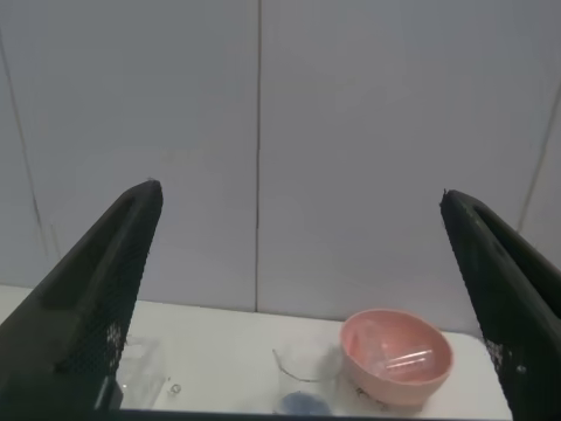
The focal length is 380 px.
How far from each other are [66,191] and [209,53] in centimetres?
34.5

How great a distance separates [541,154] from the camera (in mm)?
538

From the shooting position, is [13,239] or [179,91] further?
[13,239]

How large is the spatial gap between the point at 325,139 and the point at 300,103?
63 millimetres

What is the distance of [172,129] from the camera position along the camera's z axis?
579mm

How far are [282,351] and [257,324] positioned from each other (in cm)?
7.7

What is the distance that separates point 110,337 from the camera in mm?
83

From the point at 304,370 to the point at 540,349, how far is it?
529 mm

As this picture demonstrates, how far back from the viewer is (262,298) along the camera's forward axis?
2.220ft

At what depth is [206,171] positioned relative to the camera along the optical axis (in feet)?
1.968

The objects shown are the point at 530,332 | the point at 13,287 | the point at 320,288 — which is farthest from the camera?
the point at 13,287

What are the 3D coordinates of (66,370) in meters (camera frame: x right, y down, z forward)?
(-0.038, 0.029, 0.066)

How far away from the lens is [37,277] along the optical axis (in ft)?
2.329

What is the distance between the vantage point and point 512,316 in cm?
8.5

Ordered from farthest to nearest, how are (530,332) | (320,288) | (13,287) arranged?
(13,287)
(320,288)
(530,332)

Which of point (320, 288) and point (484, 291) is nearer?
point (484, 291)

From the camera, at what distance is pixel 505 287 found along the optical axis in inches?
3.44

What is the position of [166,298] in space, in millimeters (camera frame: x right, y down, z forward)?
(-213, 164, 699)

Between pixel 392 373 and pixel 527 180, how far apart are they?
0.336 metres

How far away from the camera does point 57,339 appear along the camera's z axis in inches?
2.70

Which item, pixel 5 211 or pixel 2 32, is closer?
pixel 2 32

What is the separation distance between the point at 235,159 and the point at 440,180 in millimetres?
308

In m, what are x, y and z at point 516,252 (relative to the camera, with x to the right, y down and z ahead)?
(0.057, 0.010, 0.093)
